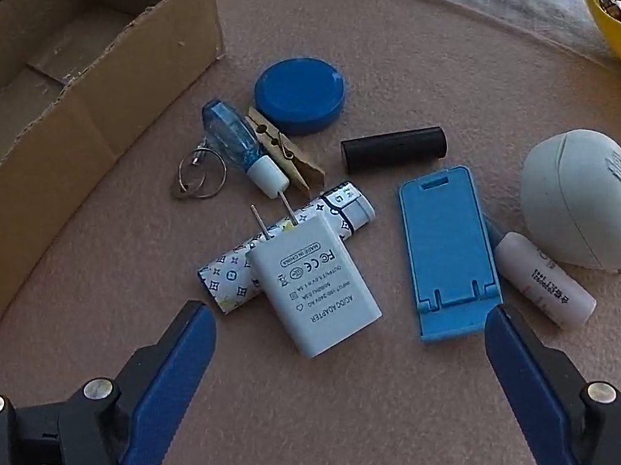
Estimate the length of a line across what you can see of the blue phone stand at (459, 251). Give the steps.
True size ≈ 3.7 cm
Edges: (408, 260), (491, 246)
Apparent size = √((491 − 408)² + (260 − 246)²) = 84 px
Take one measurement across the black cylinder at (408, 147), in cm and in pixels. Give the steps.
True size ≈ 5.3 cm
Edges: (343, 158), (446, 141)
Apparent size = √((446 − 343)² + (158 − 141)²) = 104 px
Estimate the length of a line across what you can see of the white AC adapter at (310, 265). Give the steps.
True size ≈ 3.4 cm
Edges: (265, 291), (344, 247)
Apparent size = √((344 − 265)² + (291 − 247)²) = 90 px
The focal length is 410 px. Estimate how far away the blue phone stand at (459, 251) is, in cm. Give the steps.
Distance = focal length × true size ÷ apparent size = 410 × 3.7 ÷ 84 = 18.1 cm
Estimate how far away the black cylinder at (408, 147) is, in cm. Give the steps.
Distance = focal length × true size ÷ apparent size = 410 × 5.3 ÷ 104 = 20.9 cm
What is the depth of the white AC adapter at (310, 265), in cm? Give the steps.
Distance = focal length × true size ÷ apparent size = 410 × 3.4 ÷ 90 = 15.5 cm
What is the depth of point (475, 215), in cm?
17.5
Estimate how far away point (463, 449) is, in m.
0.142
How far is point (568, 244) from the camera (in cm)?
15.8
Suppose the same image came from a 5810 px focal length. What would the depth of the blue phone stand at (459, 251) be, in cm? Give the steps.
Distance = focal length × true size ÷ apparent size = 5810 × 3.7 ÷ 84 = 255.9 cm
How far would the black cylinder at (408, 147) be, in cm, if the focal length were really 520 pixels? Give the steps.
Distance = focal length × true size ÷ apparent size = 520 × 5.3 ÷ 104 = 26.5 cm
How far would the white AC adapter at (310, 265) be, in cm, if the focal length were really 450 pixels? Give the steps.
Distance = focal length × true size ÷ apparent size = 450 × 3.4 ÷ 90 = 17.0 cm
